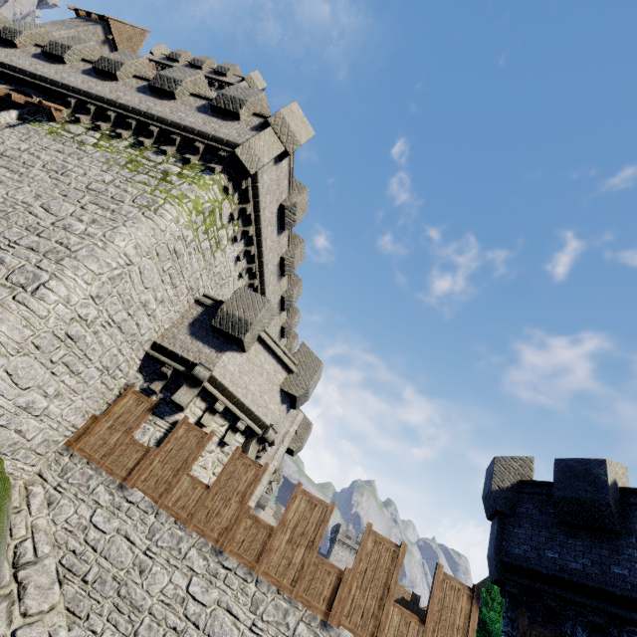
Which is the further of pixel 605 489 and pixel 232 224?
pixel 232 224

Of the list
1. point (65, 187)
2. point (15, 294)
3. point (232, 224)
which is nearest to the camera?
point (15, 294)

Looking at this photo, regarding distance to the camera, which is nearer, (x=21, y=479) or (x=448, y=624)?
(x=448, y=624)

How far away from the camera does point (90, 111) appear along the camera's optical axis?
39.0 ft

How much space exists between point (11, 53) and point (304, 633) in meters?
23.9

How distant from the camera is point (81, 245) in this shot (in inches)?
313

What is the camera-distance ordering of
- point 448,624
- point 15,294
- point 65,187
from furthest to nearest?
point 65,187, point 448,624, point 15,294

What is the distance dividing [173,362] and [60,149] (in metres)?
8.00

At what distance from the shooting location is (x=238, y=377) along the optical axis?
35.6ft

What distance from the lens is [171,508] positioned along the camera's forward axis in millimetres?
8203

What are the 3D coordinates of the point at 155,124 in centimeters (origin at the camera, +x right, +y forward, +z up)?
(-580, 1134, 689)

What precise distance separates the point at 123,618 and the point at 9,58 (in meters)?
21.0

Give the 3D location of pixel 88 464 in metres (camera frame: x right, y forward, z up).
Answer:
(-6.27, 8.67, -3.97)

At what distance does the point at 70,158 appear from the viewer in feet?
33.6

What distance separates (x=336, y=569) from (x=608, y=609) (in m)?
6.40

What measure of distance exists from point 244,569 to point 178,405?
4.59 m

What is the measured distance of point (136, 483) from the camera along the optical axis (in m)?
8.45

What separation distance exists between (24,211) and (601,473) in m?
17.3

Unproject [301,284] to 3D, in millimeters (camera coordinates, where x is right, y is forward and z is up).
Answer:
(-1064, 19453, 2097)

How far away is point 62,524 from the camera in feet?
25.7

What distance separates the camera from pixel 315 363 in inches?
499

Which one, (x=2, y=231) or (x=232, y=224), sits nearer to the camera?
(x=2, y=231)

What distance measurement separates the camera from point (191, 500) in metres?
8.36
